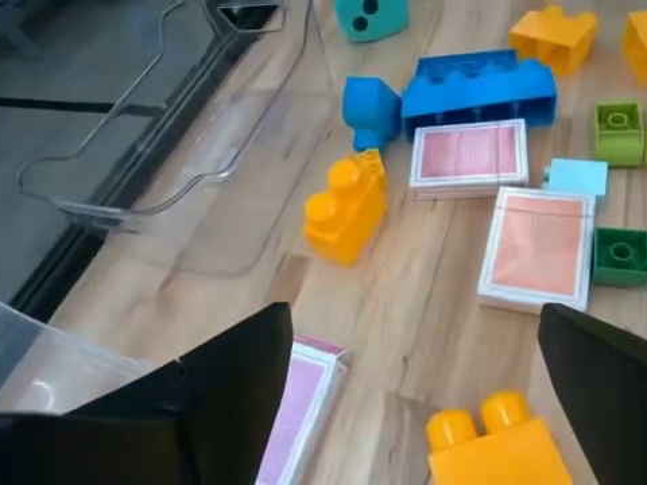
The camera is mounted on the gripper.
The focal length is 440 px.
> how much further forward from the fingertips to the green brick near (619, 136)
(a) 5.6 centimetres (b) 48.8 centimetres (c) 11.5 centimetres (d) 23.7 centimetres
d
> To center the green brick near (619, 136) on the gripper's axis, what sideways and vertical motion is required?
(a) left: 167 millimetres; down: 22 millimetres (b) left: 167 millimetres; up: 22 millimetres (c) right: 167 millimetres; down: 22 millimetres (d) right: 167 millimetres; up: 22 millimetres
d
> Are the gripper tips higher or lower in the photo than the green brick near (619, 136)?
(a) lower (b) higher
a
